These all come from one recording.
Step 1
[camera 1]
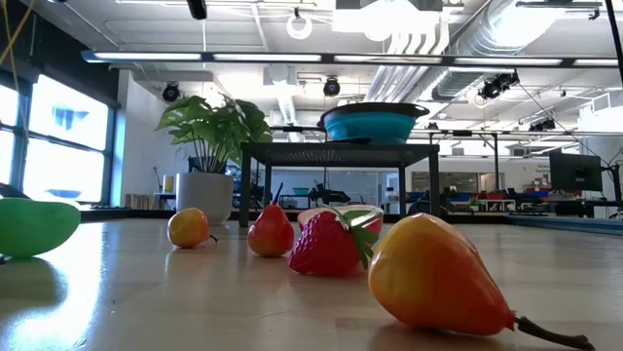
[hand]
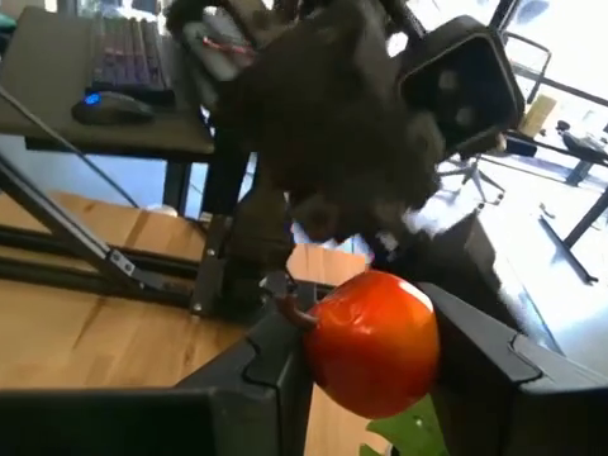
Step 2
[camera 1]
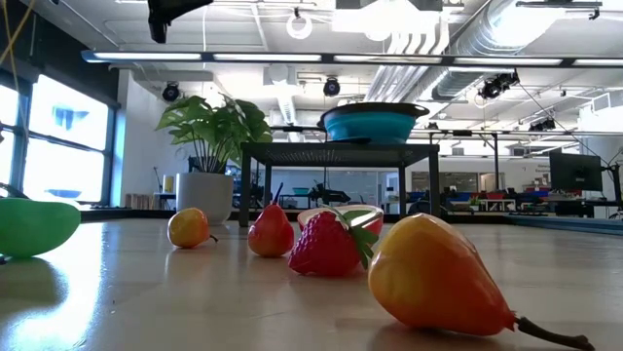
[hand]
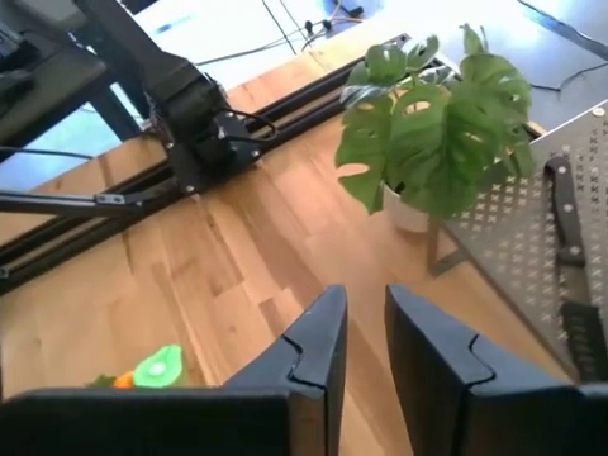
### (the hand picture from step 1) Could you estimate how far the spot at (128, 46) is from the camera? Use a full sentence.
The z-distance from the camera to the spot at (128, 46) is 0.926 metres.

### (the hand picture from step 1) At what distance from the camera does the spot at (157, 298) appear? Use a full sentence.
The image puts the spot at (157, 298) at a depth of 0.537 metres.

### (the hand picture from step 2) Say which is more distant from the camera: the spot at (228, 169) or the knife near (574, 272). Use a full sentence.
Of the pair the spot at (228, 169) and the knife near (574, 272), the one farther out is the spot at (228, 169).

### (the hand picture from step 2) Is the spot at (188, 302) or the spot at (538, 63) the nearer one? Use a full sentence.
Weighing the spot at (188, 302) against the spot at (538, 63) for camera distance, the nearer is the spot at (188, 302).

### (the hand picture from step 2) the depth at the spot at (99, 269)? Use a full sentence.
The camera sees the spot at (99, 269) at a depth of 0.580 metres.

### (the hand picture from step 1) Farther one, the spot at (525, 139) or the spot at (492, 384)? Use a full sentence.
Between the spot at (525, 139) and the spot at (492, 384), the one lying at greater depth is the spot at (525, 139).

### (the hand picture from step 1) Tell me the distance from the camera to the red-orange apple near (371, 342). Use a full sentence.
From the look of it, the red-orange apple near (371, 342) is 0.074 metres from the camera.

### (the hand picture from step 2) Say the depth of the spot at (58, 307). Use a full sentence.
The estimated depth of the spot at (58, 307) from the camera is 0.560 metres.

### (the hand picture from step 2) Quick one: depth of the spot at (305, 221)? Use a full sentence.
The distance between the lens and the spot at (305, 221) is 0.546 metres.

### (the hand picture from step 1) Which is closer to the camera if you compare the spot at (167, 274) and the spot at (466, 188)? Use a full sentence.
Looking at the spot at (167, 274) and the spot at (466, 188), the camera sits closer to the spot at (167, 274).

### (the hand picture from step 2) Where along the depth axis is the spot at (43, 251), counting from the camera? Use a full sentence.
The image puts the spot at (43, 251) at a depth of 0.603 metres.

